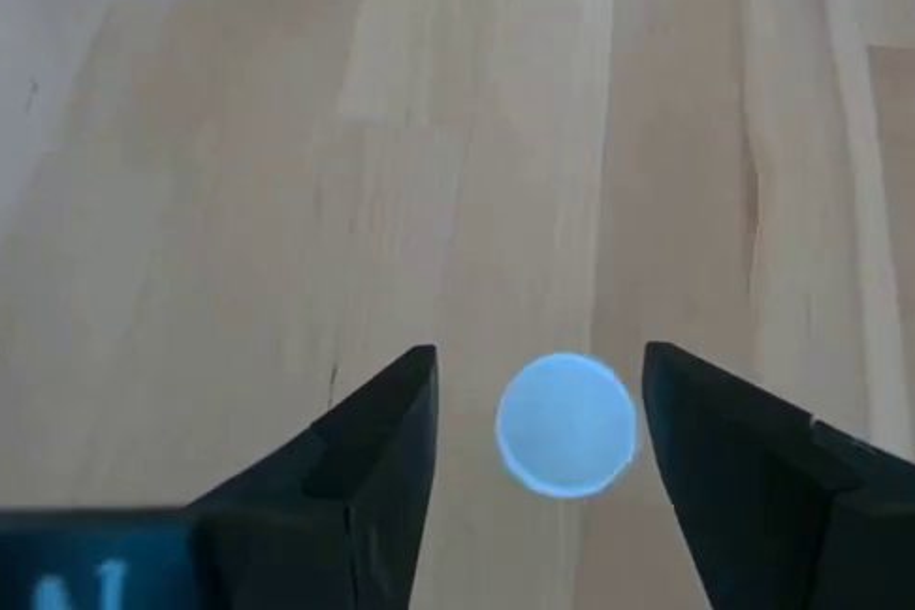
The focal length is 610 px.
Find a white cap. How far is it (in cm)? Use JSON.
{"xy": [565, 411], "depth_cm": 11.9}
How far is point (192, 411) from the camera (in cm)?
17.7
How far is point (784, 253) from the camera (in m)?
0.195
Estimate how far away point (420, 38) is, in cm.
22.6
